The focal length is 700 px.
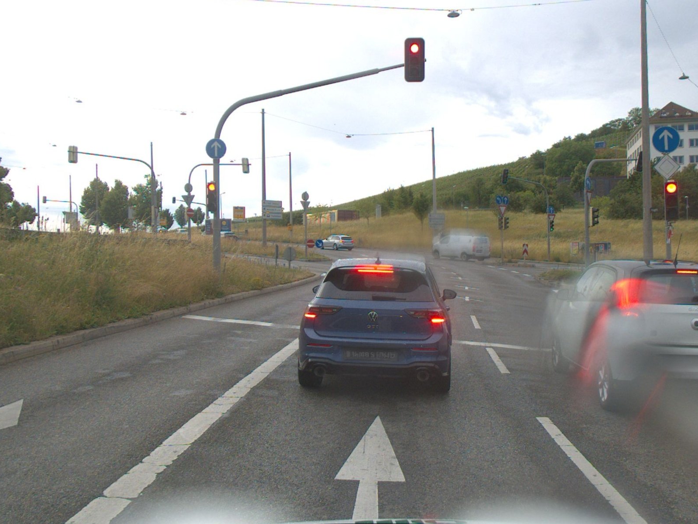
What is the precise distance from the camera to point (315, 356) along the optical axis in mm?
7561

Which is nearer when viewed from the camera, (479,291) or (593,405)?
(593,405)

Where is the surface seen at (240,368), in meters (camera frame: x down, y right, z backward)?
(1.32, -1.41, -9.17)

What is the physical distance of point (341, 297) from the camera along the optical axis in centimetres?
755

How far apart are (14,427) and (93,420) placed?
25.2 inches

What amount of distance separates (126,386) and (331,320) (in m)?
2.41

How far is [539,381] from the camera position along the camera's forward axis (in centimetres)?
875

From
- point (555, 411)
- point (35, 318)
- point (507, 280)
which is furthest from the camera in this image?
point (507, 280)

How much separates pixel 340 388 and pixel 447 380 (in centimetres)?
123

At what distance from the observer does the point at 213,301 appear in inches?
701

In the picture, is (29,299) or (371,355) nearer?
(371,355)

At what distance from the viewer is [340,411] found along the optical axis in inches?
292

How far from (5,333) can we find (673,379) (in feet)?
27.5

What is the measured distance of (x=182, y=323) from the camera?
14.3 meters

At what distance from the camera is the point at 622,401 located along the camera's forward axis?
276 inches

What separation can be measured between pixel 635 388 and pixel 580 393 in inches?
49.9

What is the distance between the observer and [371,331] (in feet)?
24.6

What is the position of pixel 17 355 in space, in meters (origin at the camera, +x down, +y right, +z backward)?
(1.18, -4.37, -9.47)

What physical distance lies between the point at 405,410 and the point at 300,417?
110 cm

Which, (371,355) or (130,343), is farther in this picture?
(130,343)

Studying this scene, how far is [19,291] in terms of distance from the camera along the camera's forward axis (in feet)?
35.5

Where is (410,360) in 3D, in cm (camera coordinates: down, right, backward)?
(99, 65, -743)

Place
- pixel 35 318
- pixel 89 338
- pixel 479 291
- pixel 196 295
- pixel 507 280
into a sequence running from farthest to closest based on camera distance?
pixel 507 280 → pixel 479 291 → pixel 196 295 → pixel 89 338 → pixel 35 318
